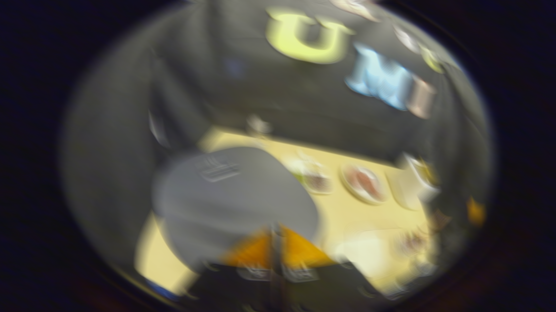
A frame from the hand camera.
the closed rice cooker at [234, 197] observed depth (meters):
0.18
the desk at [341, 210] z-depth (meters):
0.43
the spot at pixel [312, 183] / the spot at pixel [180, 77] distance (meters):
0.78
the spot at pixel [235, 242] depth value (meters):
0.14
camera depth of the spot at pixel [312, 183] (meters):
0.49
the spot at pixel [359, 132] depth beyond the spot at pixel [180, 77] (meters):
0.23
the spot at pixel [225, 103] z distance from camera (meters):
0.59
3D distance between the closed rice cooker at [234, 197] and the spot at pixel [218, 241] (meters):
0.07
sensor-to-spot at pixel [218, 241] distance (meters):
0.13
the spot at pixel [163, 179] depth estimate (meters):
0.17
